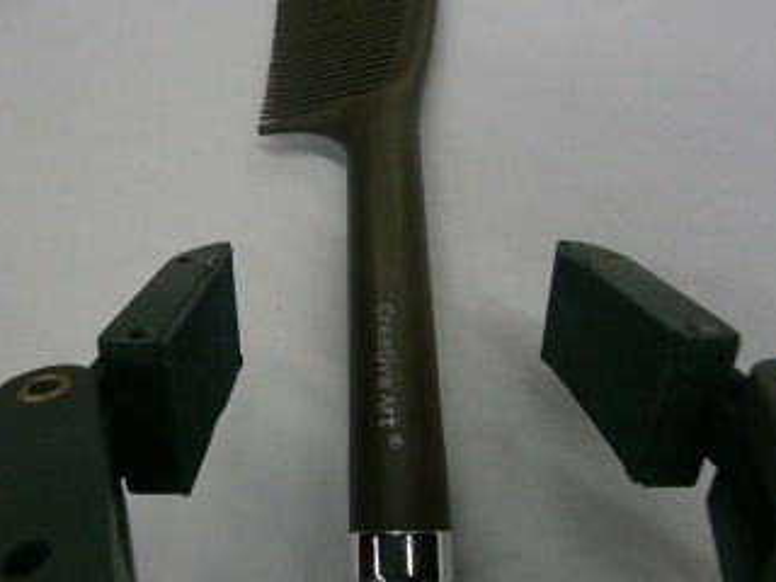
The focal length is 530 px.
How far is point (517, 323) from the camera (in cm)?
11.8
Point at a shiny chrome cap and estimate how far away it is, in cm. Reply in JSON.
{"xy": [396, 556], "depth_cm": 8.8}
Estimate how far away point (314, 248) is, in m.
0.14
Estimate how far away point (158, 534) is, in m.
0.12
